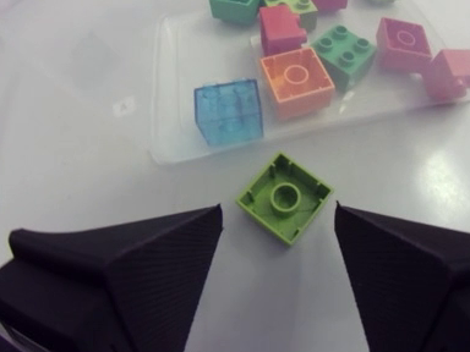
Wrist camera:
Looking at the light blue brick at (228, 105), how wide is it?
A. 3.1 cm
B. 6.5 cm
A
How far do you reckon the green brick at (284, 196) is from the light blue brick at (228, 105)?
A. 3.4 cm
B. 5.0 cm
B
